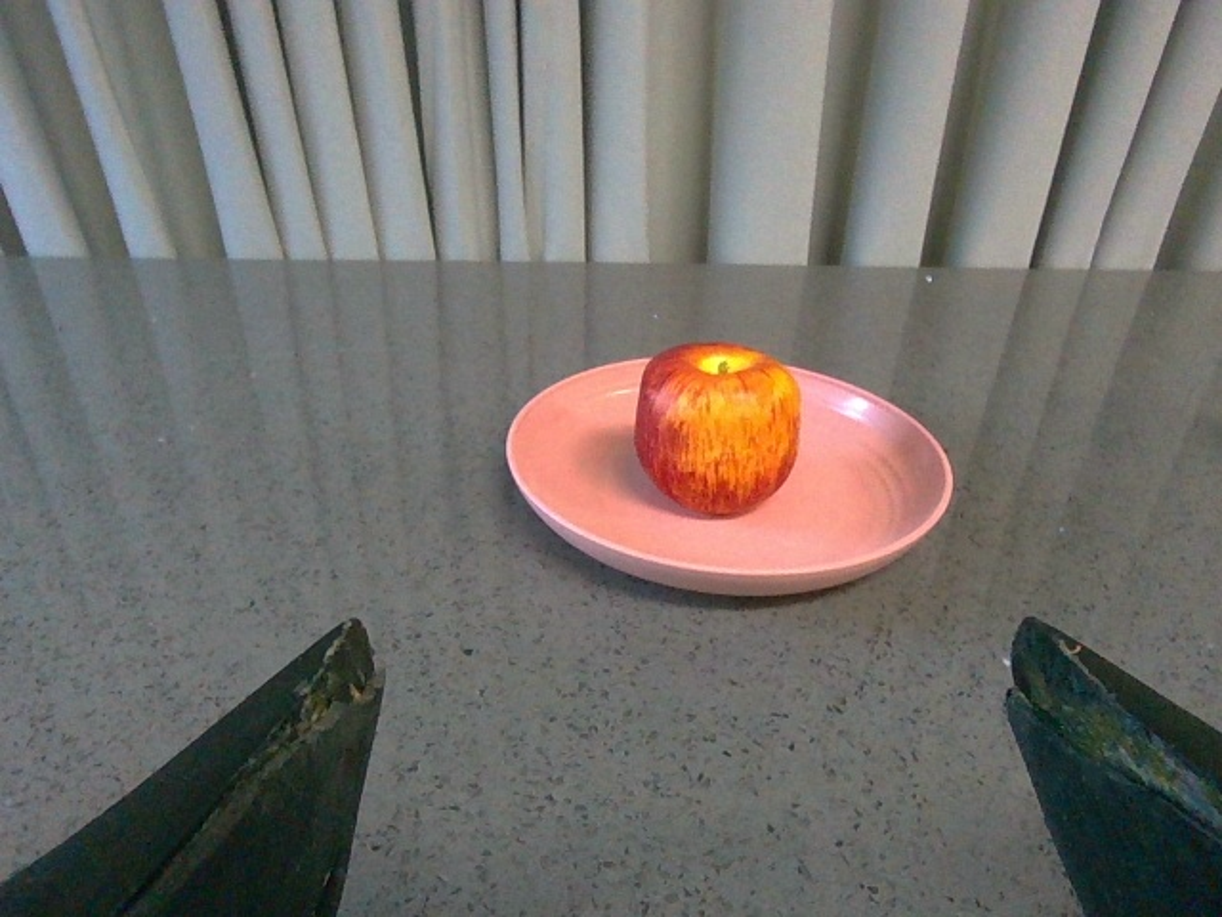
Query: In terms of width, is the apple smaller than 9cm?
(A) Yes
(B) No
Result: A
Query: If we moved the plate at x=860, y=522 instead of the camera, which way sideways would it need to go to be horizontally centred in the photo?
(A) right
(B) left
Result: B
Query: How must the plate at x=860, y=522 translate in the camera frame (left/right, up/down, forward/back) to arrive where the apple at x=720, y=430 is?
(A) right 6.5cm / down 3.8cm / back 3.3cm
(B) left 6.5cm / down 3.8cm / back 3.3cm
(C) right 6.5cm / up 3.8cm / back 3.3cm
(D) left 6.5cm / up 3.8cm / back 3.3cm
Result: D
